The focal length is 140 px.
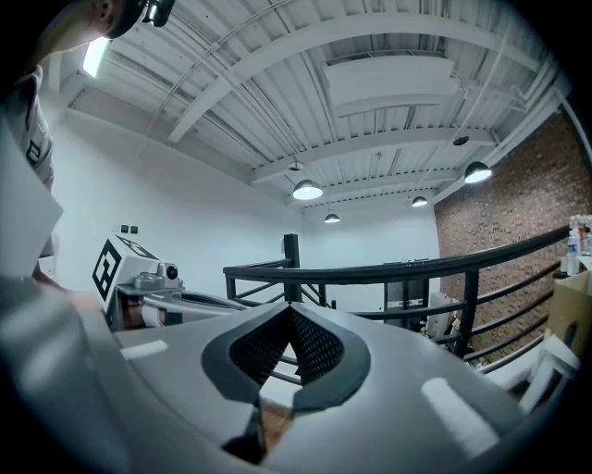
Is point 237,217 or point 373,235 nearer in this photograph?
point 237,217

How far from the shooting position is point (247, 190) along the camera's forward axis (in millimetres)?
3085

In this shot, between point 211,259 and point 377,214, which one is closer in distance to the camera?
point 211,259

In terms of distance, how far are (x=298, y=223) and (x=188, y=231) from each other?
4.20 m

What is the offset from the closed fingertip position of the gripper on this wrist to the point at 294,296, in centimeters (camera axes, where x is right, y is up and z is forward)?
(4.2, -80.5, 168.8)

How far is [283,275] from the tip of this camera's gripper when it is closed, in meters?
0.65

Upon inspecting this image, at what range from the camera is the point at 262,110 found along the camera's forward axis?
1.61 meters

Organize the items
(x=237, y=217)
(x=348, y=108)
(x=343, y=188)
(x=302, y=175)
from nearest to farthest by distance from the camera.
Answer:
(x=348, y=108), (x=237, y=217), (x=302, y=175), (x=343, y=188)

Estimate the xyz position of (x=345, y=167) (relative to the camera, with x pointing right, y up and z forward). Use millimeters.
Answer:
(1344, 1666, 3202)

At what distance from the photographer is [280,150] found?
8.382 feet

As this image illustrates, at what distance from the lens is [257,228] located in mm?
3352

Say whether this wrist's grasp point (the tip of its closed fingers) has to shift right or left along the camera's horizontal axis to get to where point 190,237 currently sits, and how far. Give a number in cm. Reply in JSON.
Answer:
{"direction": "left", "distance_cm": 154.4}

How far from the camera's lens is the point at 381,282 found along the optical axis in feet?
1.77

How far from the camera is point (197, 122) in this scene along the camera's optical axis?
156.9 centimetres

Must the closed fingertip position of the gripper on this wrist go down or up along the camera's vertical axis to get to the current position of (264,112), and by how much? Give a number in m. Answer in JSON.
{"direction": "up", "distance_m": 1.813}

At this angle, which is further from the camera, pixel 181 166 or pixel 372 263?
pixel 372 263

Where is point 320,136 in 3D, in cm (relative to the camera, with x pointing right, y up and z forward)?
(51.5, 174.9, 221.0)

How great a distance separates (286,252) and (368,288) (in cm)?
483.8

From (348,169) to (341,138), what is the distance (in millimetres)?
1220

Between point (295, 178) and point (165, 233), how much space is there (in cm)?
324.7

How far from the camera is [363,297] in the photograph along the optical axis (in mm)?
5059

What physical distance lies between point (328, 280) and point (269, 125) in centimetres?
239.2

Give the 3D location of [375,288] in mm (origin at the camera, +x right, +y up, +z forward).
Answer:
(3341, -2217, 4936)

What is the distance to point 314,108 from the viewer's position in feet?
5.31

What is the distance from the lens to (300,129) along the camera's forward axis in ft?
6.65

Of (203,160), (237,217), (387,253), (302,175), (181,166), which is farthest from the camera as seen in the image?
(387,253)

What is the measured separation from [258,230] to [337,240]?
3650mm
